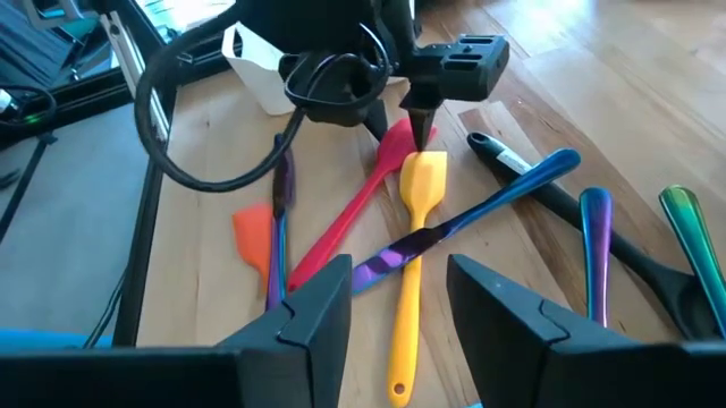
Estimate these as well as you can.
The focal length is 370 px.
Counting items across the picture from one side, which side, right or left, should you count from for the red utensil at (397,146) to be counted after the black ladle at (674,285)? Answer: right
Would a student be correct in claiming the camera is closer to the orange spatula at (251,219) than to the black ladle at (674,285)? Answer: no
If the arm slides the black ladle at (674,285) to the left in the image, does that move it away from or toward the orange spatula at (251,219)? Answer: toward
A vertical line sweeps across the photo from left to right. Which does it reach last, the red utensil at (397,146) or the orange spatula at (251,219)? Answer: the red utensil
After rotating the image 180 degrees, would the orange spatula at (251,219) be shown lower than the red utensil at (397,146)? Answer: no
